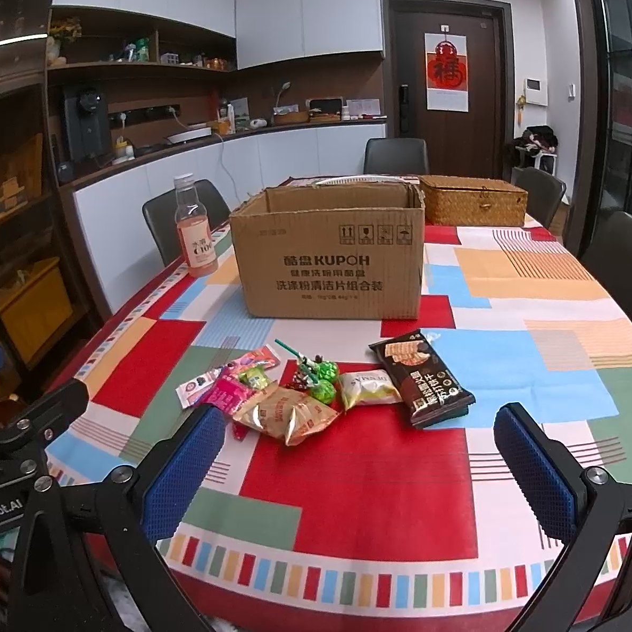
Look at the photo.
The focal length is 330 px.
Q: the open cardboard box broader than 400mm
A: No.
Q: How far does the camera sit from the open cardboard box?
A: The open cardboard box sits about 384mm away.
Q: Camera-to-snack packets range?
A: I'd estimate 292mm.
